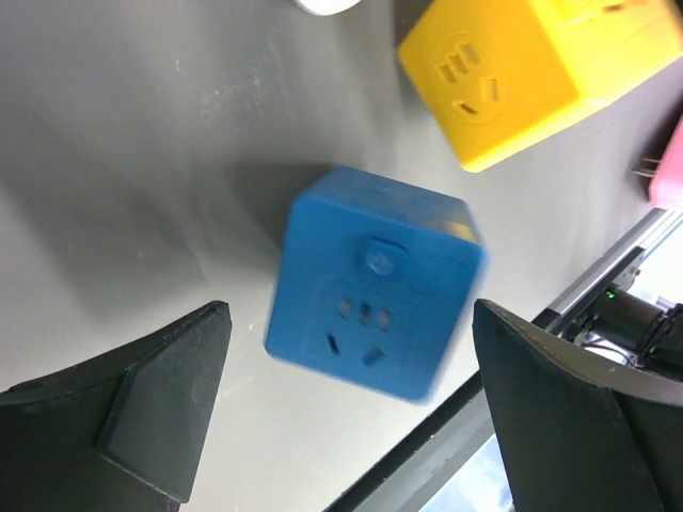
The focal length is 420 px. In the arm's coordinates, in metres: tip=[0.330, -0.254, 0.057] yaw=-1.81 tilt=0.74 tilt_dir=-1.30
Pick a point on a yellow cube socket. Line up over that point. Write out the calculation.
Yellow cube socket: at (508, 72)
Spot straight below the gripper: (349, 310)
Error right in the image ≈ 0.056 m
Error up in the image ≈ 0.075 m
Image right, in the arm's axes = (cos(yaw), sin(yaw)) = (cos(-1.81), sin(-1.81)) = (-0.237, -0.972)
Image up, in the arm's axes = (-sin(yaw), cos(yaw)) = (0.972, -0.237)
Move = error right × image right + error up × image up = 0.056 × (-0.237, -0.972) + 0.075 × (0.972, -0.237) = (0.060, -0.072) m
Target = tip + move = (0.330, -0.254) + (0.060, -0.072) = (0.390, -0.326) m
Length of the move = √(0.060² + (-0.072)²) = 0.094 m
Lined up to begin with (within 0.02 m)? 0.094 ≥ 0.02, so no
